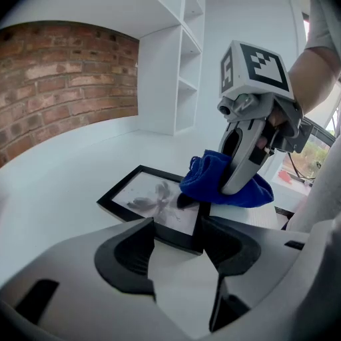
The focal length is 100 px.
**Distance of the spot at (125,212) from the lens?**
123 millimeters.

**For this image, is the spot at (188,131) less than 1000 millimeters away from the camera?**
Yes.

**Given 97 millimeters, is the spot at (179,174) nearer the camera than that?**
No.

**Is the spot at (101,98) nearer to the point the photo was taken from than the spot at (201,112)?**
Yes.

**From this vantage point, how far off is the spot at (253,150)?**
85 millimeters.

**Looking at this photo, what's the depth of the spot at (229,166)?**
113 millimeters.

